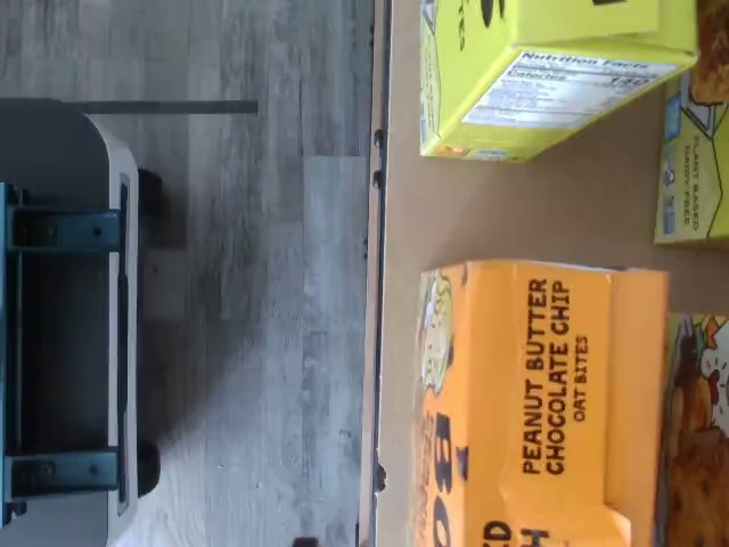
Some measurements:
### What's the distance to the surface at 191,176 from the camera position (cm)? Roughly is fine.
104

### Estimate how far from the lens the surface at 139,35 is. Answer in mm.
1050

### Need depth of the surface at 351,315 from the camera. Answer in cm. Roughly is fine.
104

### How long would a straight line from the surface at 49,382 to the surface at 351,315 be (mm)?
439

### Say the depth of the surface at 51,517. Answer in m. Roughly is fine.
0.71

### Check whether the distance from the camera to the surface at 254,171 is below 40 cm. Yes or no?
No

